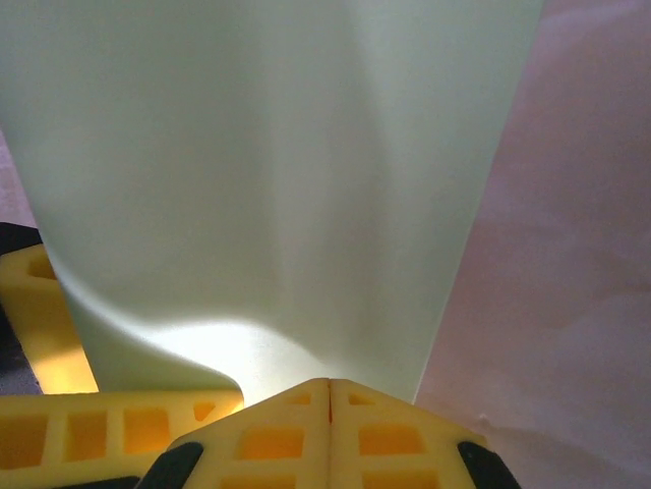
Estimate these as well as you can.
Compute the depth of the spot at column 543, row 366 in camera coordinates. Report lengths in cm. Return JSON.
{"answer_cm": 6.5}
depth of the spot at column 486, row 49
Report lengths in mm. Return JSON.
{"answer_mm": 58}
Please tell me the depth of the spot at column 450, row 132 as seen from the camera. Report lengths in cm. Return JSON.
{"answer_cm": 6.5}
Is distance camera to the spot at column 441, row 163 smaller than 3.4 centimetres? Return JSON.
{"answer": false}
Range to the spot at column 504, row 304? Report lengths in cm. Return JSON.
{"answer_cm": 6.7}
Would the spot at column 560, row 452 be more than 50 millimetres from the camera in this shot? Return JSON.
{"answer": true}
